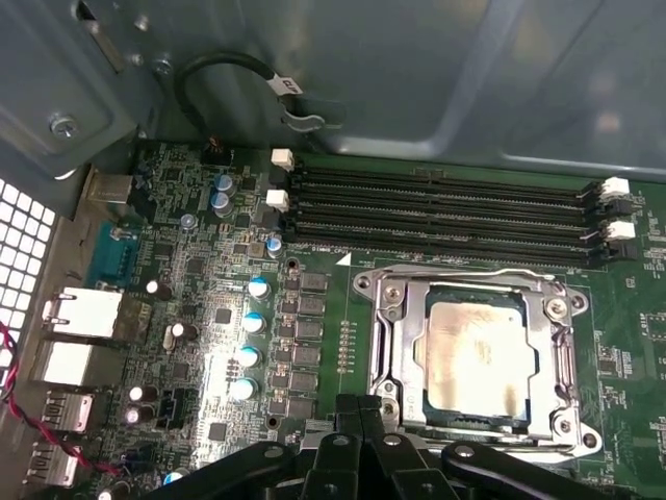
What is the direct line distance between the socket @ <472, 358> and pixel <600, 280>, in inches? About 2.9 inches apart.
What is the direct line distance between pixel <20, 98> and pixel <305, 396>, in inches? About 5.4 inches apart.
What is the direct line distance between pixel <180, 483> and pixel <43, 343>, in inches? About 3.6 inches apart.
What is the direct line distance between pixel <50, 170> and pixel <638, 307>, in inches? About 9.5 inches apart.
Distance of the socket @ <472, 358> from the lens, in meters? Looks like 0.165 meters.
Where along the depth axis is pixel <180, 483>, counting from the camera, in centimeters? Pixel <180, 483> sits about 8.9 centimeters away.
